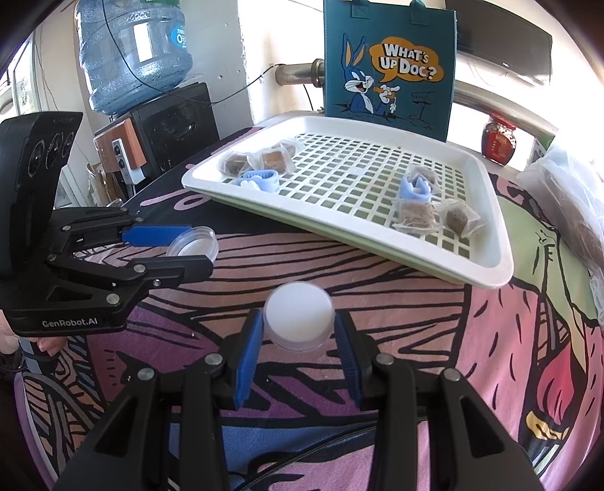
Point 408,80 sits 30.2 centimeters from the camera.
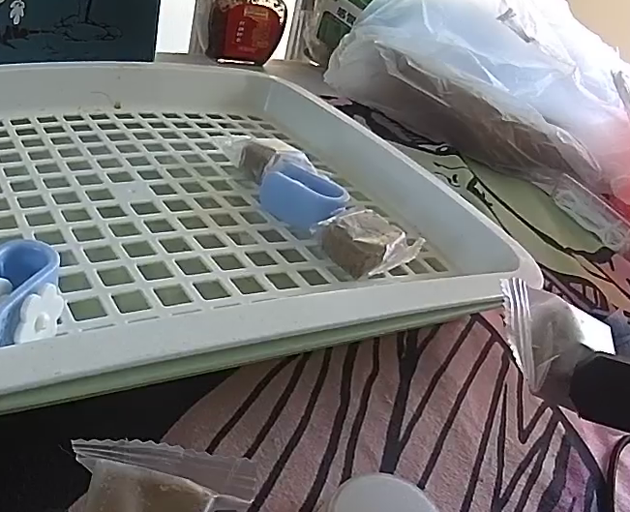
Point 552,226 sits 43.7 centimeters from the camera.
